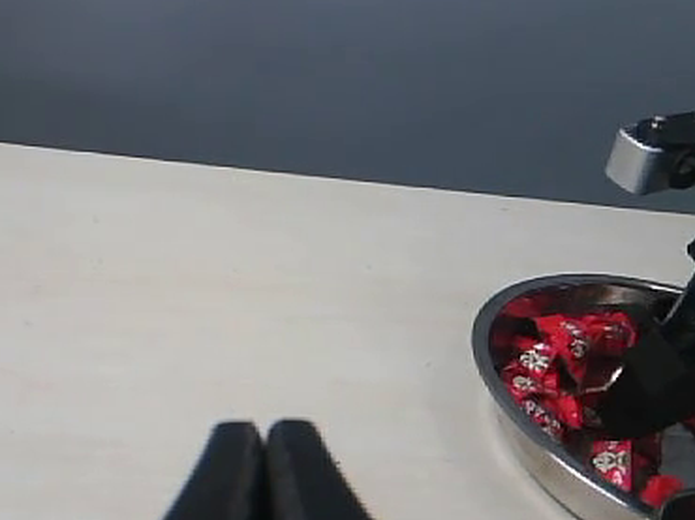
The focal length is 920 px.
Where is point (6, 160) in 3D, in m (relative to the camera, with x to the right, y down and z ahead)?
(-0.247, -0.072, 0.650)

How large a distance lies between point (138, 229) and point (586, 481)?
0.324 m

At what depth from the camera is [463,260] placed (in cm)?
67.4

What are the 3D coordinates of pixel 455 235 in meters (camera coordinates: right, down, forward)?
(0.080, -0.018, 0.706)

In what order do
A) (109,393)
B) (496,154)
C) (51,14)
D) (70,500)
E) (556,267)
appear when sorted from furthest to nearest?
(496,154), (51,14), (556,267), (109,393), (70,500)

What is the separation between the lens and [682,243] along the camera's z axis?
0.791 metres

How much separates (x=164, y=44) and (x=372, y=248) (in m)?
0.386

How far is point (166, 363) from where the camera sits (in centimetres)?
48.4

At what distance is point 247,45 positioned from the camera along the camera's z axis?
3.065 feet

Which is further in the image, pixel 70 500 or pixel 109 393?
pixel 109 393

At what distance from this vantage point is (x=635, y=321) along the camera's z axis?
565 millimetres

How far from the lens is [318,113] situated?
984 mm

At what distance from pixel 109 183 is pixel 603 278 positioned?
341mm

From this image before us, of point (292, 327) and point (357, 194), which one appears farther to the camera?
point (357, 194)

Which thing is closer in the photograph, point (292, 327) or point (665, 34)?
point (292, 327)

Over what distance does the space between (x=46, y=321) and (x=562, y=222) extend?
0.445 metres

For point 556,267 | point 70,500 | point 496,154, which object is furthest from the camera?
point 496,154

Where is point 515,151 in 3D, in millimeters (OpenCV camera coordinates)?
(184, -120, 1045)

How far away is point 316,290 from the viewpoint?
59.1 cm

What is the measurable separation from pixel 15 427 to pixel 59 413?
0.022m

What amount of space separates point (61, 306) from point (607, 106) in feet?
2.381

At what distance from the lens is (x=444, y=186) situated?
105.7 centimetres

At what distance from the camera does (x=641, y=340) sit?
48.2 centimetres
